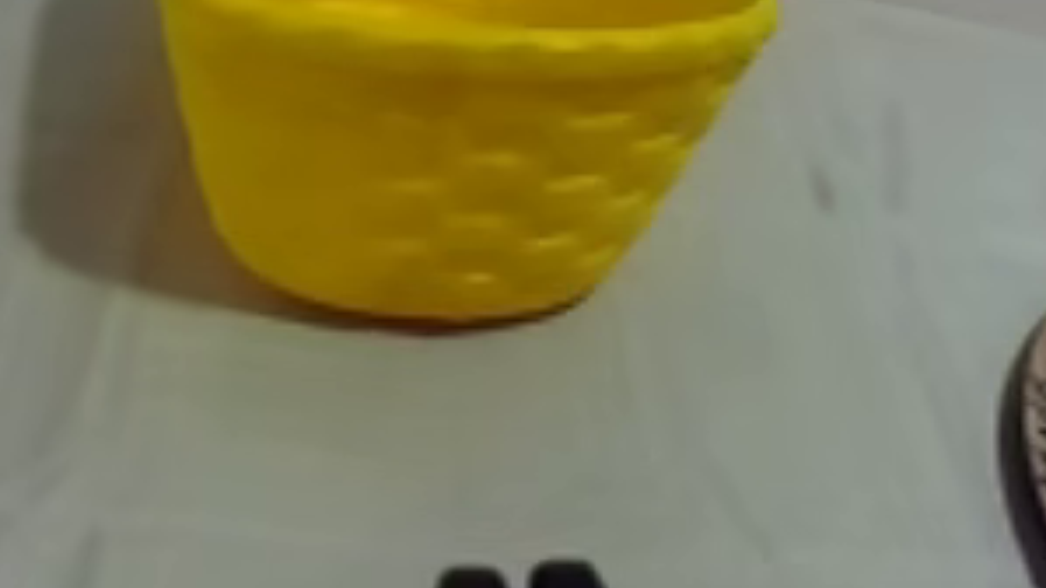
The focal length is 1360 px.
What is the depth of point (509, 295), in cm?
43.3
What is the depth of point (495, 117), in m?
0.37
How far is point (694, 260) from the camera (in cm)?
49.4
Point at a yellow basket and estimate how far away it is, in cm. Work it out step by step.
Location: (502, 131)
Edges: (167, 24), (746, 63)
Size in pixels = sqrt((746 - 167)^2 + (63 - 24)^2) = 580 px
Real size: about 17.0 cm
Depth = focal length * real size / size in pixels = 1360 * 17.0 / 580 = 39.9 cm
